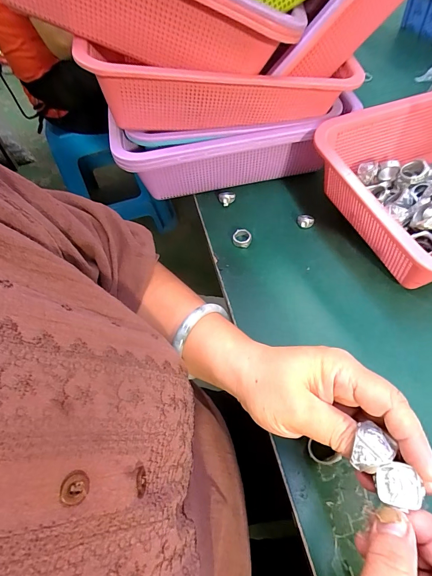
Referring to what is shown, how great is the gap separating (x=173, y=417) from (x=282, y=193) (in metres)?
0.34

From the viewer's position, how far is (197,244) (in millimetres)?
1461

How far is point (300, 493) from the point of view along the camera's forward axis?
253 millimetres

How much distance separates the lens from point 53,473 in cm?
15.0

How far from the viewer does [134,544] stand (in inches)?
6.29

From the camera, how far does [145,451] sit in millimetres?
186

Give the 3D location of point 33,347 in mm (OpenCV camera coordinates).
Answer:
(-92, 30, 164)

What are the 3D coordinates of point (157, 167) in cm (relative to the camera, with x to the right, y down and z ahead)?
(-6.7, -13.9, 37.1)

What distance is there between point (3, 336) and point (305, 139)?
361 mm

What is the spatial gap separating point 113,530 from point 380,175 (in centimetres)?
42.7

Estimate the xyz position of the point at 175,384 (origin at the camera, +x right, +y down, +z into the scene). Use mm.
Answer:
(-28, 66, 224)

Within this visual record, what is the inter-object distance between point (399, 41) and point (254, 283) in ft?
2.57

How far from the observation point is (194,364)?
0.834 feet

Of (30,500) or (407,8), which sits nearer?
(30,500)

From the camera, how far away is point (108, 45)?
0.997ft

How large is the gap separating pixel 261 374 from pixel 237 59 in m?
0.30

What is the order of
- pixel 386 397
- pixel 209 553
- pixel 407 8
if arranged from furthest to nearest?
1. pixel 407 8
2. pixel 209 553
3. pixel 386 397

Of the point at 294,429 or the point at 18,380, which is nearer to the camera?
the point at 18,380

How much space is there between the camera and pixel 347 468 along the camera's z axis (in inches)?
10.18

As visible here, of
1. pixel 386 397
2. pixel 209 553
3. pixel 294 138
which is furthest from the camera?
pixel 294 138

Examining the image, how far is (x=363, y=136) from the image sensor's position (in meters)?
0.39

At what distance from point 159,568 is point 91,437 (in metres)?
0.08

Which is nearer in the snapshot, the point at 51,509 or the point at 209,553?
the point at 51,509
